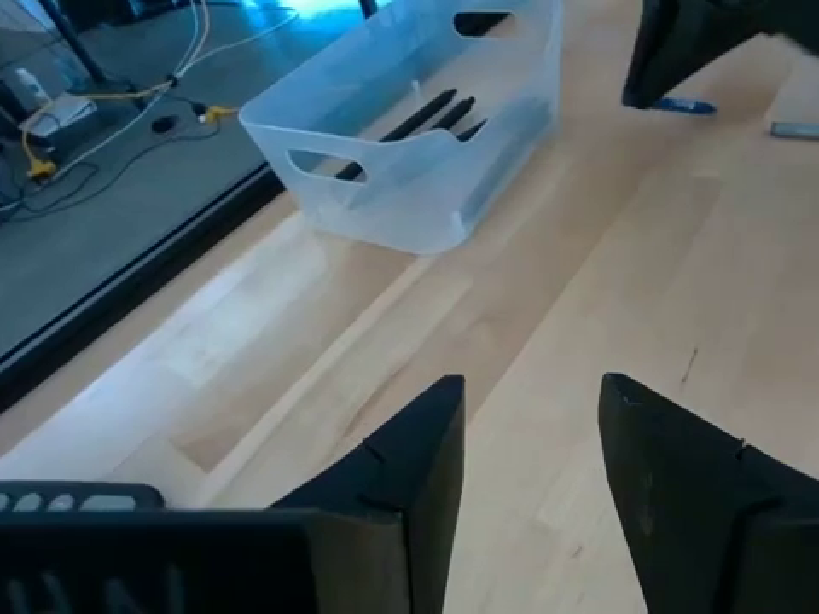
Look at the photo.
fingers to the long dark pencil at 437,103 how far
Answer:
about 38.2 centimetres
